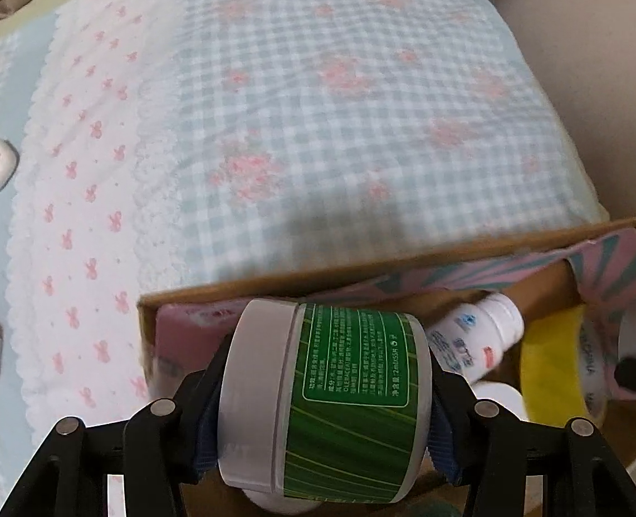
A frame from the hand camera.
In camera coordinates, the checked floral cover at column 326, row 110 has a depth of 25.0 cm.
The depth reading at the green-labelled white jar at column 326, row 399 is 8.3 cm.
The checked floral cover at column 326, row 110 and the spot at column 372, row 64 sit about 7.4 cm from each other.
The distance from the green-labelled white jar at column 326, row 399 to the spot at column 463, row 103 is 28.9 cm.
